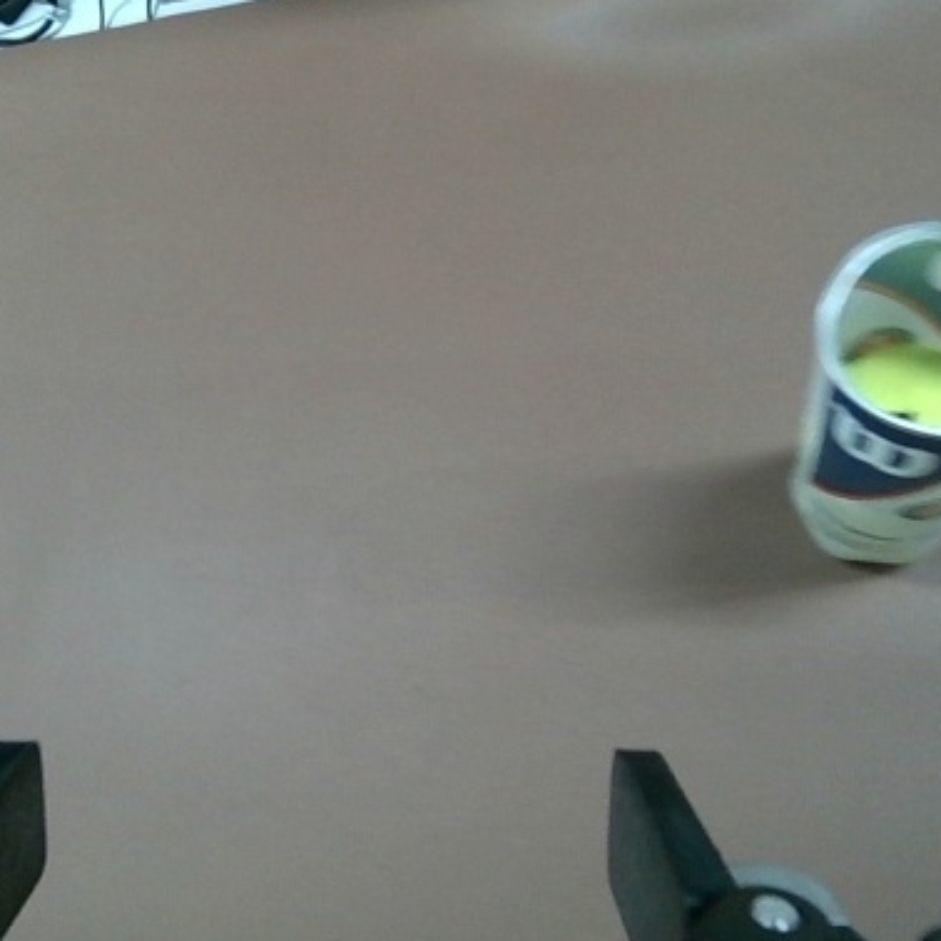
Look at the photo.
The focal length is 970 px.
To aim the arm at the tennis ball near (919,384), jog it 200 millimetres right and 66 millimetres up.
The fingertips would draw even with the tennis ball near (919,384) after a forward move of 185 millimetres.
